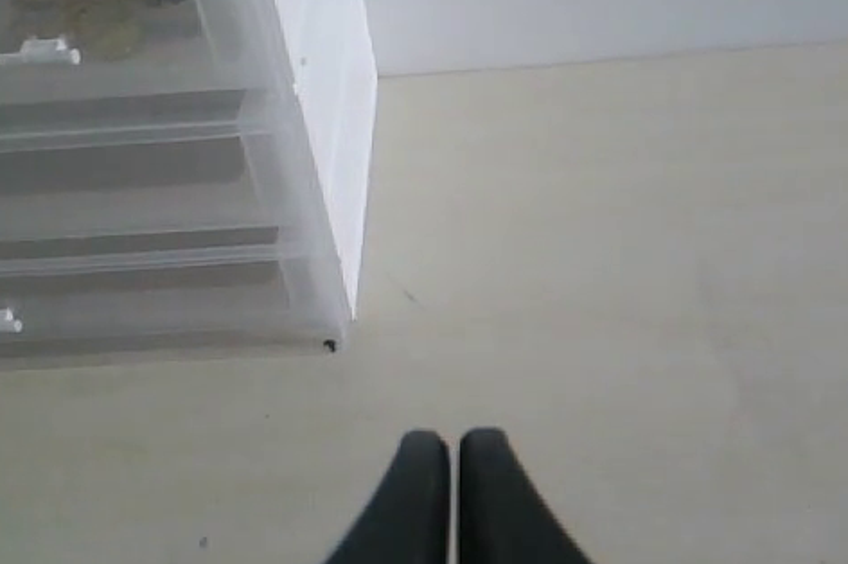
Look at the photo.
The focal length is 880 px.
1. Tell me which way, left or right, the TCP should go for the keys seen at (99, 13).
Going by the photo, left.
2. How far should the fingers shift up or down, in the wrist frame, to be in line with the keys seen at (99, 13)?
It's 0.040 m up.
3. How far forward, along the gripper's axis, is the keys seen at (99, 13) from the tips of the jaws?
0.252 m or so.
